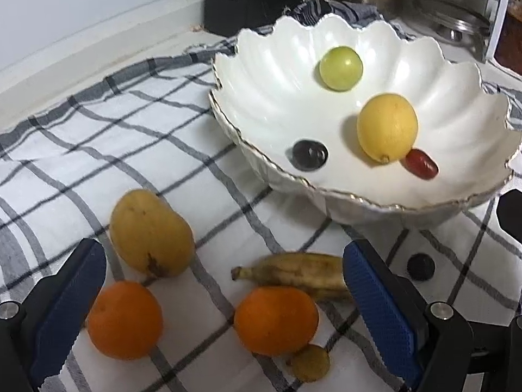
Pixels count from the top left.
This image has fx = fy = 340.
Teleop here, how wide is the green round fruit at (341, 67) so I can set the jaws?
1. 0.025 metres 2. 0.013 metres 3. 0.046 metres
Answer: 3.
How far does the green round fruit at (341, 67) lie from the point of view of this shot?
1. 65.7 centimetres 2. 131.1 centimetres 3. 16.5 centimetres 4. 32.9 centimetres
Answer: 4.
